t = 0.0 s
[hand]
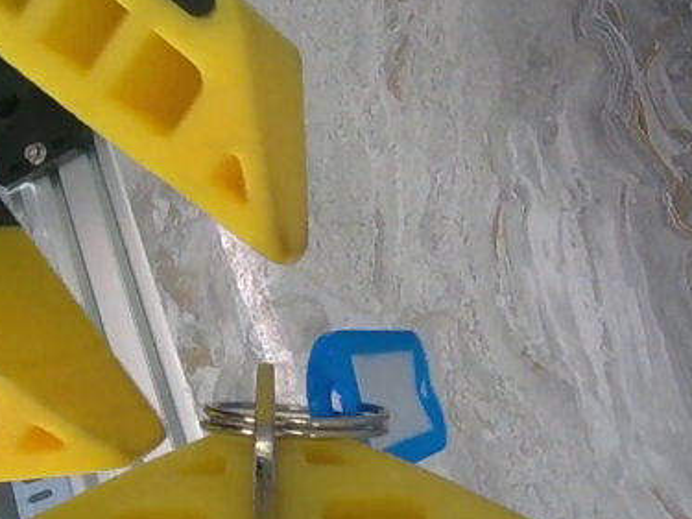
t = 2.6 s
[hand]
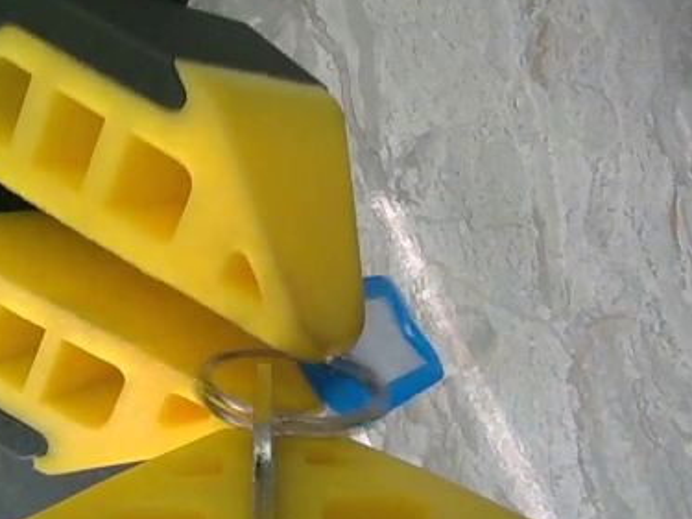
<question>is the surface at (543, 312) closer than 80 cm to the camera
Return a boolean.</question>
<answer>True</answer>
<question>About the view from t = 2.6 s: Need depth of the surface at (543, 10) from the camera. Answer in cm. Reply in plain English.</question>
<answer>35.6 cm.</answer>
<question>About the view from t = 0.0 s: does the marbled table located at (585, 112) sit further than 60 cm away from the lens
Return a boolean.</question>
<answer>False</answer>
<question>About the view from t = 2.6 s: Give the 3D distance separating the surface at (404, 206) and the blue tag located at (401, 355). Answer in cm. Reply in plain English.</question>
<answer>Straight line: 29.1 cm.</answer>
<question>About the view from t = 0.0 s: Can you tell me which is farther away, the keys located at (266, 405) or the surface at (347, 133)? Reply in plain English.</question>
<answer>That would be the surface at (347, 133).</answer>
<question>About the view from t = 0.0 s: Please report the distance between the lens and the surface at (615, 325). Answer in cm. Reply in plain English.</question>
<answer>Approximately 33.8 cm.</answer>
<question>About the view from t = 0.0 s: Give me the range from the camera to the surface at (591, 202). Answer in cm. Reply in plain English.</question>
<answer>It's about 34.5 cm away.</answer>
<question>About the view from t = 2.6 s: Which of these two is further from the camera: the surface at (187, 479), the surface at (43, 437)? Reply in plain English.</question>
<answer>The surface at (43, 437) sits farther back.</answer>
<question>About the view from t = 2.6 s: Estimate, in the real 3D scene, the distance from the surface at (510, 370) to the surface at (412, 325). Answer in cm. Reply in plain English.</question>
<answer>About 26.4 cm, straight-line.</answer>
